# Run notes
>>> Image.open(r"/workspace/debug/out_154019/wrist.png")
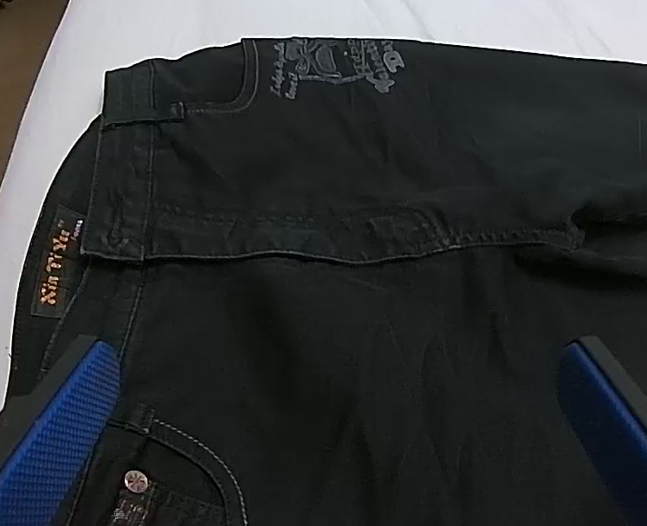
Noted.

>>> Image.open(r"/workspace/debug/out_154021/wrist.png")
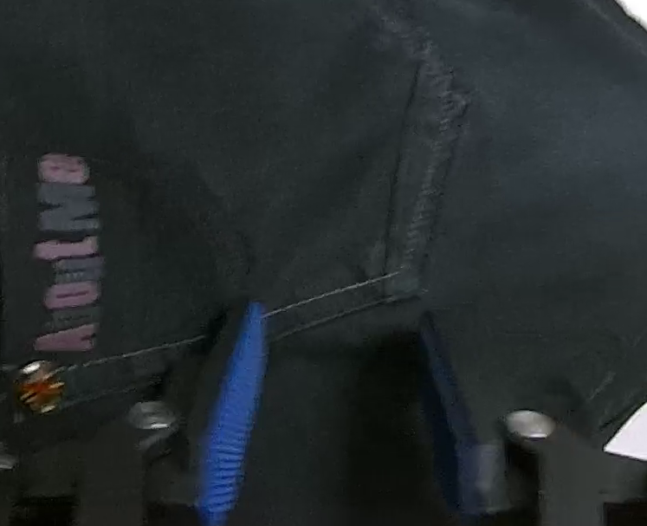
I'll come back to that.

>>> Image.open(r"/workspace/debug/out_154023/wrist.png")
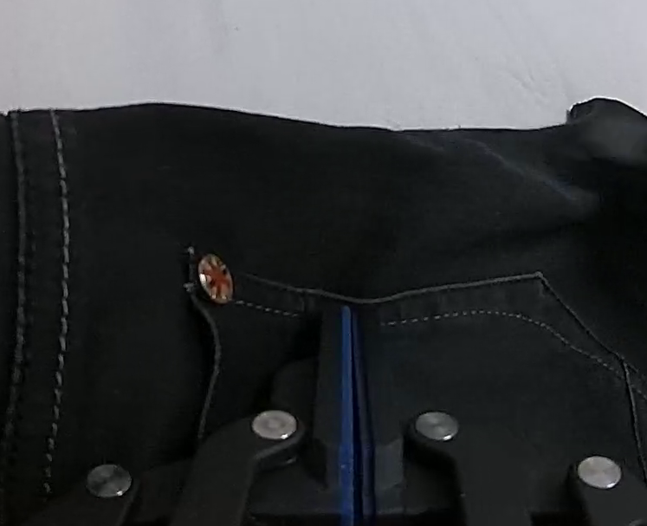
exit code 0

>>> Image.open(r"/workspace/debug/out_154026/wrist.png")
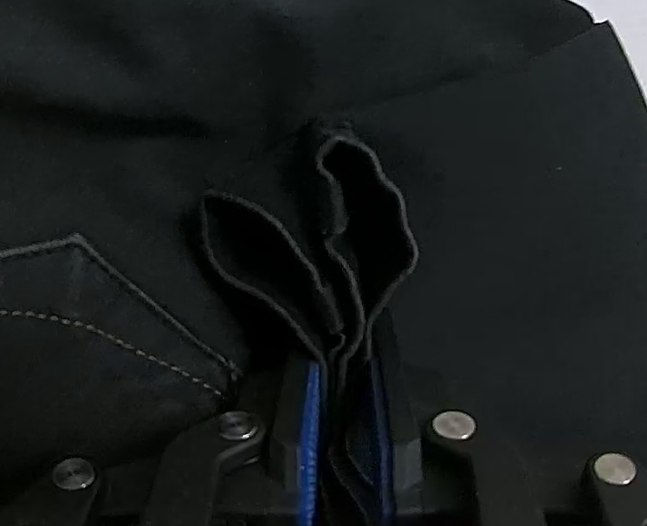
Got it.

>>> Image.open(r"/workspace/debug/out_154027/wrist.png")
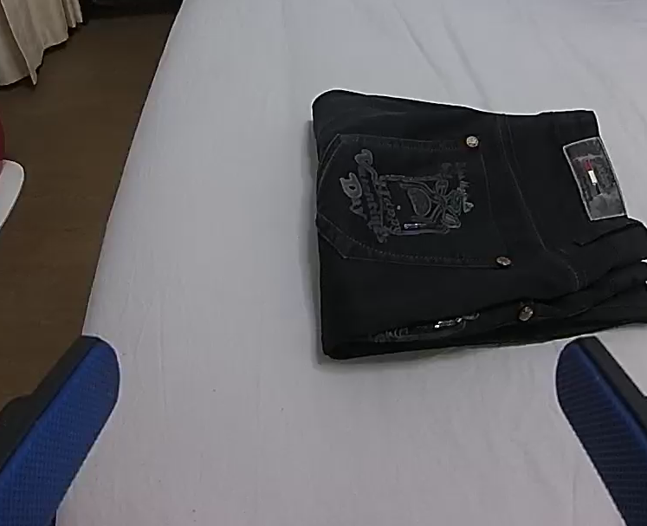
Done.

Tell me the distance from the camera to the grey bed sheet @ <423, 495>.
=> 0.306 m
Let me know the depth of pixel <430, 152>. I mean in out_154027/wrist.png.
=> 0.433 m
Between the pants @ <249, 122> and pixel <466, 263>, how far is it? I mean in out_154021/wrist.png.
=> 0.072 m
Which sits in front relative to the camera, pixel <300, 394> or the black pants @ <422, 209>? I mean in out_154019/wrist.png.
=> pixel <300, 394>
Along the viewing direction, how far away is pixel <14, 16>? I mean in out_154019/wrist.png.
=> 1.286 m
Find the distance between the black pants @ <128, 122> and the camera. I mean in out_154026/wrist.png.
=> 0.111 m
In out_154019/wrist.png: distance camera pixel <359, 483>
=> 0.190 m
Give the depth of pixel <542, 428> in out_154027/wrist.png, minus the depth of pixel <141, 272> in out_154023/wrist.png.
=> 0.216 m
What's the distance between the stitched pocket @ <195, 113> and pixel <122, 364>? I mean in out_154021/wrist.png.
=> 0.059 m
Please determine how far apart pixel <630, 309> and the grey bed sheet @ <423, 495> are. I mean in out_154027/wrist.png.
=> 0.209 m
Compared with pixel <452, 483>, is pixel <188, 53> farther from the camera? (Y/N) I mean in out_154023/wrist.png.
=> Y
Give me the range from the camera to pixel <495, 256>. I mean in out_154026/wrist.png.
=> 0.159 m
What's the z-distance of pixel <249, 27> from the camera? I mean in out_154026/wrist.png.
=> 0.122 m
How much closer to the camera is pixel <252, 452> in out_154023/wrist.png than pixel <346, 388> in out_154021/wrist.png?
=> 0.049 m
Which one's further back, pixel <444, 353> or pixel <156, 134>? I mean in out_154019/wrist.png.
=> pixel <156, 134>
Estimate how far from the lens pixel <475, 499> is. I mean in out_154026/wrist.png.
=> 0.069 m
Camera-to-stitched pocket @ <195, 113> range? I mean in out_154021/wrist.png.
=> 0.118 m
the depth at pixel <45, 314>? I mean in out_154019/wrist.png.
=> 0.216 m
